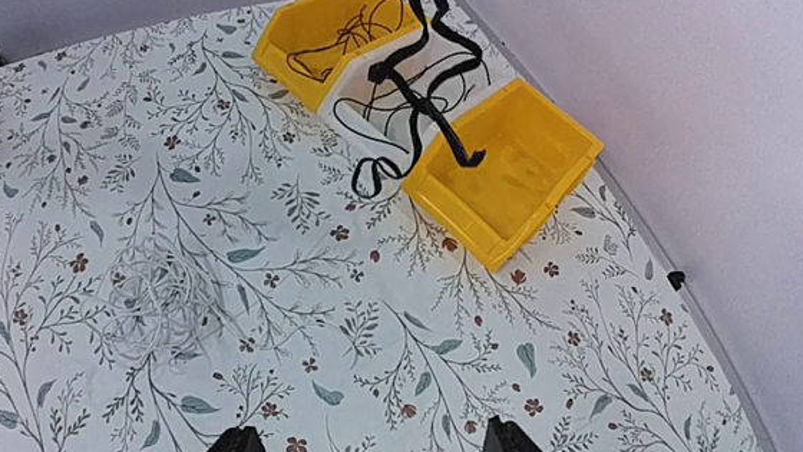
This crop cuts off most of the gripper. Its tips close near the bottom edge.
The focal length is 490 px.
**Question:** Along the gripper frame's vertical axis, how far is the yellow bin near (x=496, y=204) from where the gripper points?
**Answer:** Down by 12.9 centimetres.

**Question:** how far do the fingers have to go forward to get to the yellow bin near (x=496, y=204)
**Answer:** Approximately 38.1 centimetres.

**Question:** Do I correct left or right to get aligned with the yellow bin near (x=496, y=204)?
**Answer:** Right.

